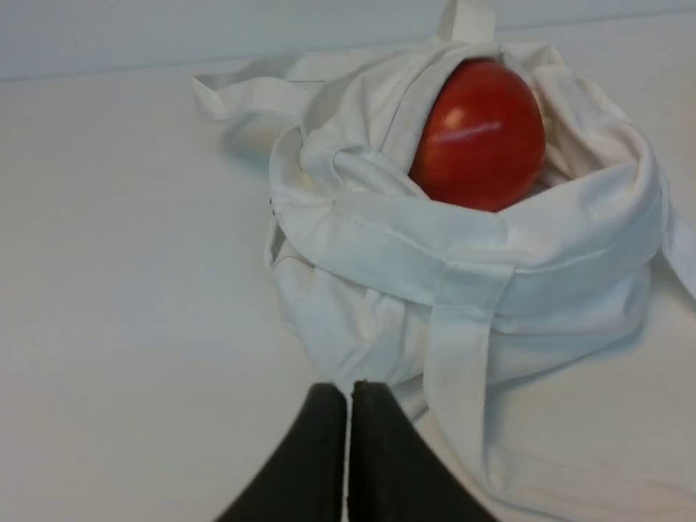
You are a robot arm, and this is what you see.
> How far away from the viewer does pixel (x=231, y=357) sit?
31.1 centimeters.
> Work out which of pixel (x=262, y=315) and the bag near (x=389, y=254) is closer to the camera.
The bag near (x=389, y=254).
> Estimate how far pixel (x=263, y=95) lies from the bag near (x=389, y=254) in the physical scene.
14.8 centimeters.
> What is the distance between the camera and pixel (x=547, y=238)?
25.0 centimeters.
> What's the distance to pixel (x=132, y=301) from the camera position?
34.3 centimeters.
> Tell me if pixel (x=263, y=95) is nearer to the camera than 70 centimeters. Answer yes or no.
Yes.
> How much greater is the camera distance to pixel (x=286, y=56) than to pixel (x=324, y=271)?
24.8 centimeters.
